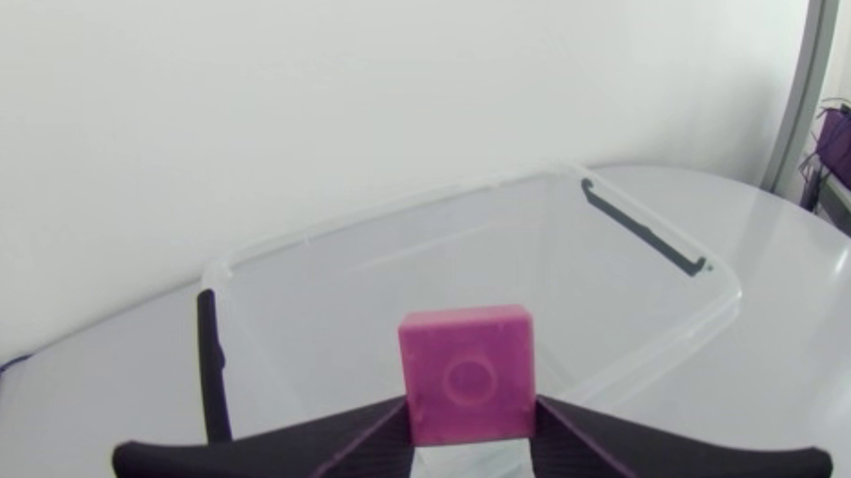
camera depth of the container (millimeters)	297
the brick breadth (millimeters)	31
